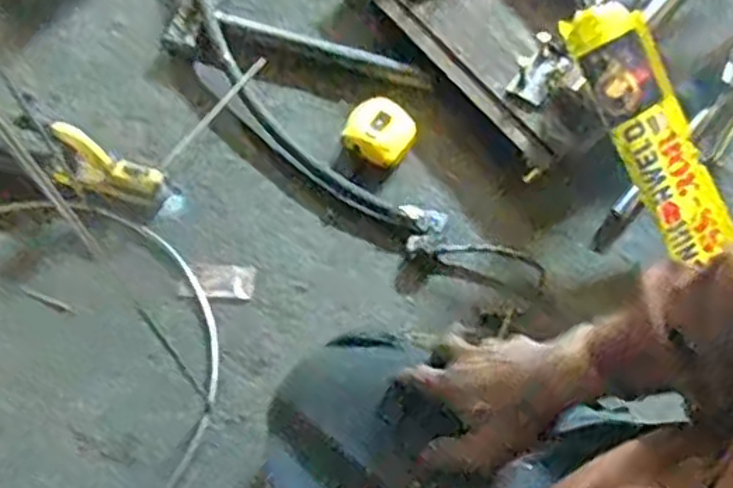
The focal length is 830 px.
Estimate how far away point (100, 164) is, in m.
0.884
